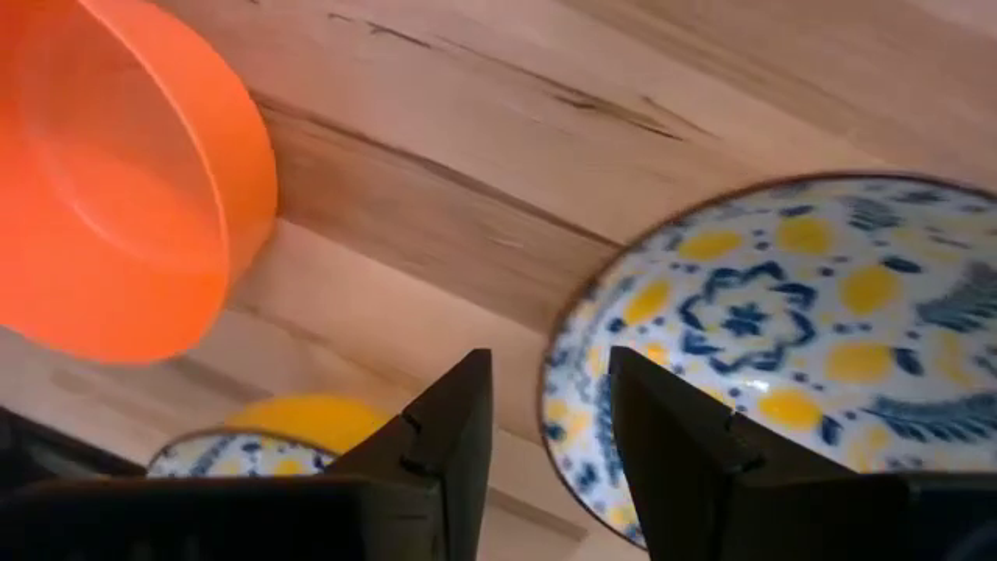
Should the gripper go down or up in the frame to widen its gap from the orange bowl at 126,173?
[A] up
[B] down
[B]
On the image's horizontal axis, does the orange bowl at 126,173 fall left or right of the floral bowl at 779,329?
[A] right
[B] left
[B]
Considering only the image's vertical axis, to reach the orange bowl at 126,173, which way does the floral bowl at 779,329 need to move?
[A] down
[B] up
[B]
